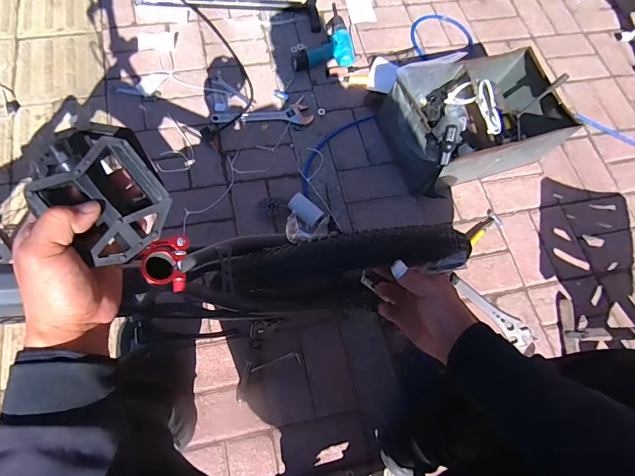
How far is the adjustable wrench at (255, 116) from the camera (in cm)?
104.4
